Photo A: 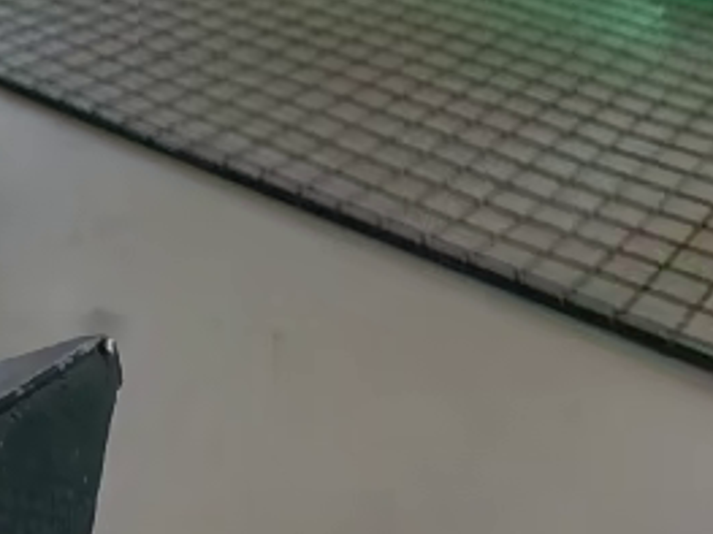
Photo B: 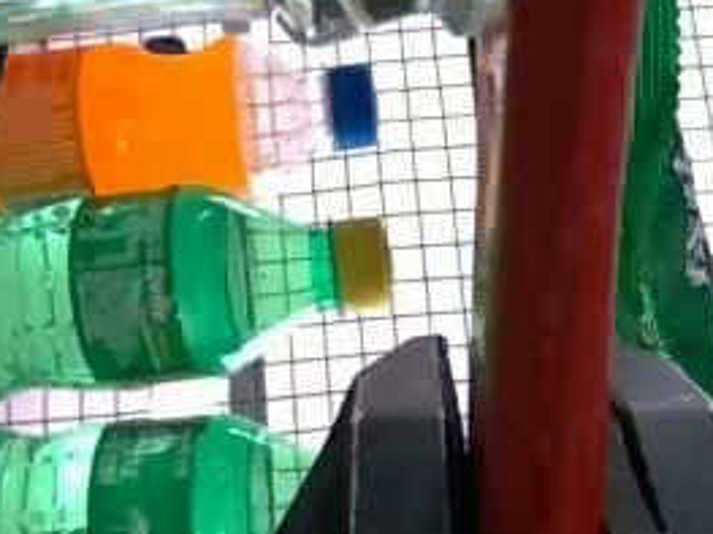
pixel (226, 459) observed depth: 31.7 cm
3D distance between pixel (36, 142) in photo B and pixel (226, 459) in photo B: 11.9 cm
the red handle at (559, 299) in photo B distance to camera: 5.8 cm
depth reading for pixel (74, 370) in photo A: 9.3 cm
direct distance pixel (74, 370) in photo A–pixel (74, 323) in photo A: 15.0 cm
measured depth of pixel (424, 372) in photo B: 8.5 cm
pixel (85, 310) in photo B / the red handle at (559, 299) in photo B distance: 27.0 cm
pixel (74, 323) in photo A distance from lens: 23.8 cm
